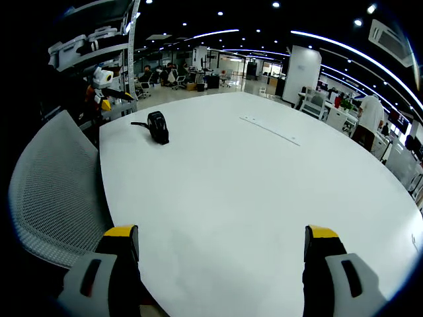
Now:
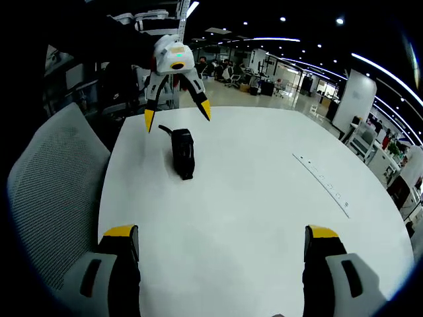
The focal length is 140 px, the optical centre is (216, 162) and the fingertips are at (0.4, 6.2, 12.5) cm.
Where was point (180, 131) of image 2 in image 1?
[154, 113]
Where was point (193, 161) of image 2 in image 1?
[167, 131]
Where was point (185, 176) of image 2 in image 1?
[163, 141]
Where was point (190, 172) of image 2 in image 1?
[166, 138]
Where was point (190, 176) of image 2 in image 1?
[167, 140]
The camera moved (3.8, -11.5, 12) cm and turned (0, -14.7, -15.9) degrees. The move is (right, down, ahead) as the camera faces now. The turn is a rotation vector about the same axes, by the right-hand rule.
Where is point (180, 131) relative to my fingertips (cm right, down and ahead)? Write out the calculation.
Match in image 1: (154, 113)
Lens distortion: too large to triangulate
Depth by eye ≈ 30.0 cm
Right of the camera ≈ -7.9 cm
Down from the camera ≈ -6.7 cm
From the fingertips = (right, down, depth) − fingertips = (-7.9, -6.7, 30.0) − (0.4, 6.2, 12.5) = (-8.3, -12.9, 17.5) cm
Between the fingers? no
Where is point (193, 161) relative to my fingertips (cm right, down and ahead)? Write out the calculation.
Match in image 1: (167, 131)
Lens distortion: too large to triangulate
Depth by eye ≈ 31.1 cm
Right of the camera ≈ -5.0 cm
Down from the camera ≈ -0.1 cm
From the fingertips = (right, down, depth) − fingertips = (-5.0, -0.1, 31.1) − (0.4, 6.2, 12.5) = (-5.4, -6.3, 18.6) cm
Between the fingers? no
